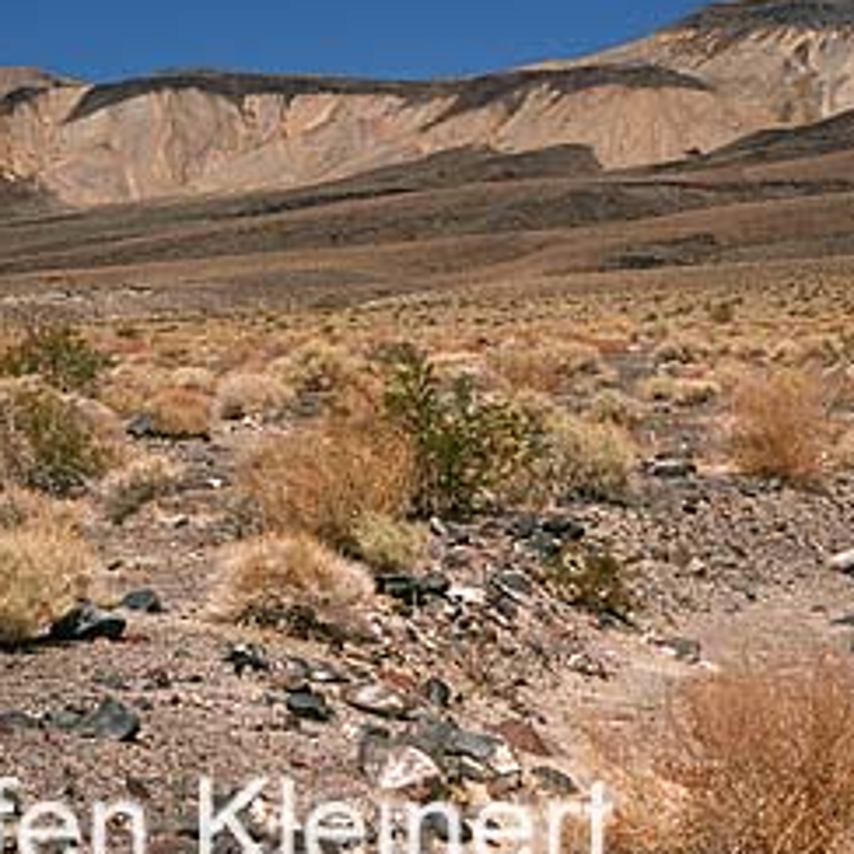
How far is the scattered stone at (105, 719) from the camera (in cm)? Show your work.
Edge pixels: (78, 724), (141, 724)
Real size ≈ 27.0 cm
Apparent size = 141 - 78 = 63 px
Focal length ≈ 1670 px
Depth = focal length · real size / apparent size = 1670 · 27.0 / 63 = 715.7 cm
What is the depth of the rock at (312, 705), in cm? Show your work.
Edge pixels: (284, 700), (333, 711)
Real size ≈ 23.5 cm
Apparent size = √((333 - 284)² + (711 - 700)²) = 50 px
Depth = focal length · real size / apparent size = 1670 · 23.5 / 50 = 784.9 cm
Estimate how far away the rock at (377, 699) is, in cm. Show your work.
Edge pixels: (346, 692), (410, 709)
Real size ≈ 32.1 cm
Apparent size = √((410 - 346)² + (709 - 692)²) = 66 px
Depth = focal length · real size / apparent size = 1670 · 32.1 / 66 = 812.2 cm
